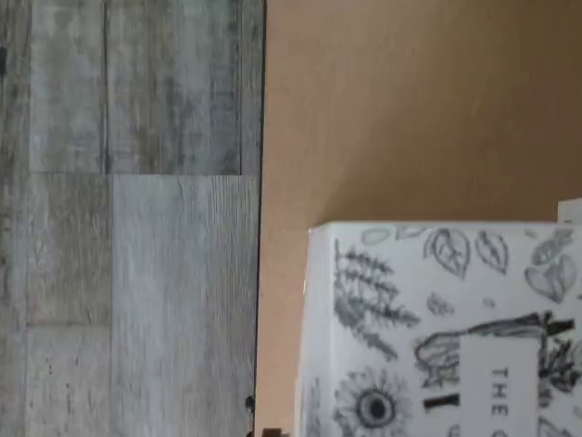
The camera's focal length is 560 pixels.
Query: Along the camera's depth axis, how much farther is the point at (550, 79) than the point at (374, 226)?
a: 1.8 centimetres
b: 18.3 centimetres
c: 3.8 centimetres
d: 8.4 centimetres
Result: b
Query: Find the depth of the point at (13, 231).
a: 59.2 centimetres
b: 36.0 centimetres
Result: b
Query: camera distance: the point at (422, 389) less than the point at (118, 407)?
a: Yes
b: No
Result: a
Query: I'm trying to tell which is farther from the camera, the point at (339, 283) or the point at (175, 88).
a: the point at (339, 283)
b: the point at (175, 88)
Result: b
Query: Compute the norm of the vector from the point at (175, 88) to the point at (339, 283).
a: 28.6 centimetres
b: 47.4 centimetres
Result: a
